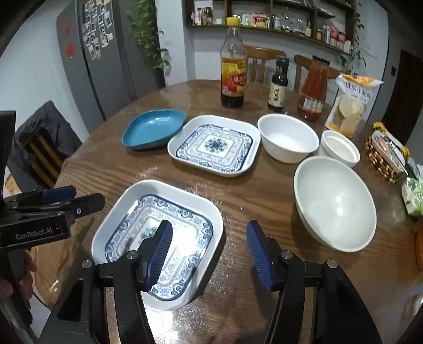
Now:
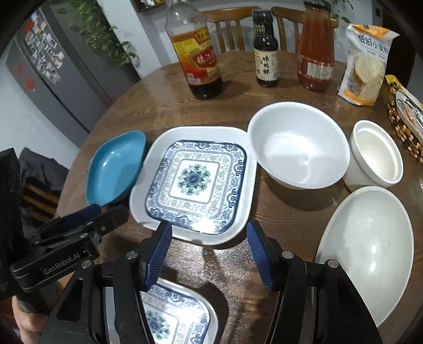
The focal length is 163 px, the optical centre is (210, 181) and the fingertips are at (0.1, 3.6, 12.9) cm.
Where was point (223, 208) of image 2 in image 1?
[234, 162]
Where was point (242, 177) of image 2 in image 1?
[248, 150]
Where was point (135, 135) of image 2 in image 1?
[176, 112]
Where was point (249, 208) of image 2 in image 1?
[250, 165]
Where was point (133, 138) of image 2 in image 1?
[174, 114]
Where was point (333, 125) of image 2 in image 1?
[312, 131]
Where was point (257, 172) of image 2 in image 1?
[258, 150]
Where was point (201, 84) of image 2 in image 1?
[230, 96]
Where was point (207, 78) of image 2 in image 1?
[236, 93]
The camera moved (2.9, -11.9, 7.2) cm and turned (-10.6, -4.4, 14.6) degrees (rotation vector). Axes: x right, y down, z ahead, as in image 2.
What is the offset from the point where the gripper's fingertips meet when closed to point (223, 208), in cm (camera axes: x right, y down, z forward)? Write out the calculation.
Same point in image 1: (234, 162)
Lens distortion: small
Corrected for the turn = (234, 162) rotated by (10.6, 4.4, -14.6) degrees = (238, 123)
Parallax in y = 123 − 208 = -85 px
Pixels from centre = 123 − 181 = -58 px
Depth = (focal length × move down − pixels from centre × move ahead) / parallax = (163 × (-11.9) − (-58) × 7.2) / (-85) = (-1939.7 − (-417.6)) / (-85) = -1522.1 / (-85) = 17.9 cm
Right of the camera ≈ 1.5 cm
Down from the camera ≈ 3.1 cm
Offset = (right, down, depth) − fingertips = (1.5, 3.1, 17.9) − (0.1, 3.6, 12.9) = (1.4, -0.5, 5.0) cm
Between the fingers? no
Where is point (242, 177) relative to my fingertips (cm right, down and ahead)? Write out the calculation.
Same point in image 1: (248, 150)
Lens distortion: small
Corrected for the turn = (248, 150) rotated by (10.6, 4.4, -14.6) degrees = (250, 105)
Parallax in y = 105 − 177 = -72 px
Pixels from centre = 105 − 181 = -76 px
Depth = (focal length × move down − pixels from centre × move ahead) / parallax = (163 × (-11.9) − (-76) × 7.2) / (-72) = (-1939.7 − (-547.2)) / (-72) = -1392.5 / (-72) = 19.3 cm
Right of the camera = (x − centre x) × depth / focal length = (242 − 210) × 19.3 / 163 = 3.8 cm
Down from the camera = (y − centre y) × depth / focal length = (177 − 181) × 19.3 / 163 = -0.5 cm
Offset = (right, down, depth) − fingertips = (3.8, -0.5, 19.3) − (0.1, 3.6, 12.9) = (3.7, -4.1, 6.4) cm
Between the fingers? no
